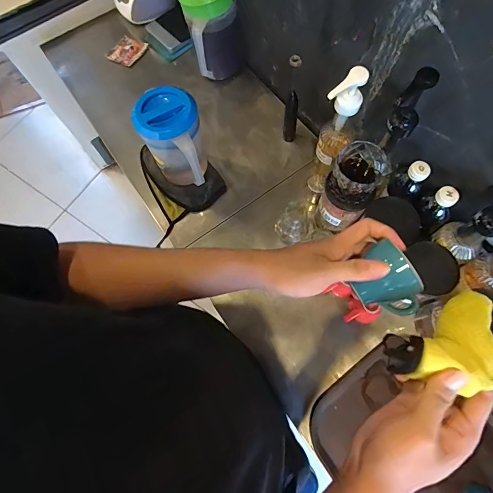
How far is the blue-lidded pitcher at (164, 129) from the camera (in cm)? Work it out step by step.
Edges: (163, 85), (179, 185)
Actual size ≈ 22.4 cm
Size in the image = √((179 - 163)² + (185 - 85)²) = 101 px
Focal length ≈ 350 px
Distance from the camera = focal length × actual size / size in the image = 350 × 22.4 / 101 = 77.6 cm
